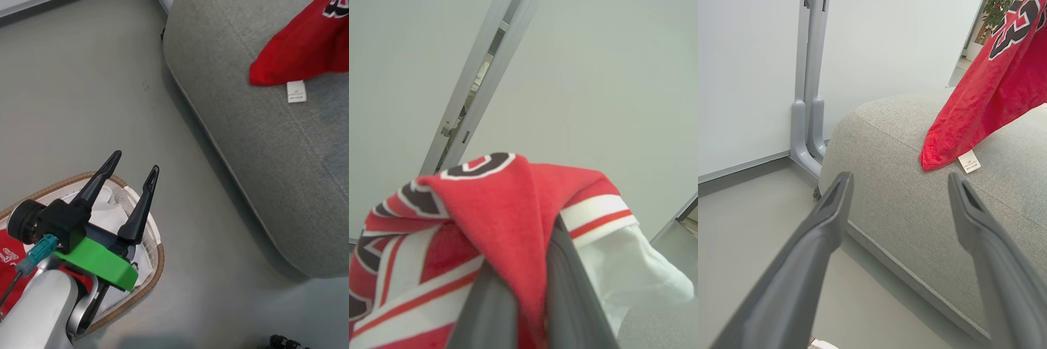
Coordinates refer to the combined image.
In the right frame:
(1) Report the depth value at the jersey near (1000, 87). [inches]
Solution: It's 13.0 in away.
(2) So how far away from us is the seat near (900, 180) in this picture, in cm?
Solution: Around 41.5 cm.
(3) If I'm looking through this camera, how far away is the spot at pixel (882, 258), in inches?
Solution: That's 19.9 in.
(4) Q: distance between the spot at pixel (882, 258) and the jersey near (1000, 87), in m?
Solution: Somewhere around 0.391 m.
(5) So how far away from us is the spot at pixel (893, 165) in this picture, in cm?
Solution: About 42.4 cm from the camera.
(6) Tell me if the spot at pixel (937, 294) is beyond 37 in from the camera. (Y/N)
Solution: N
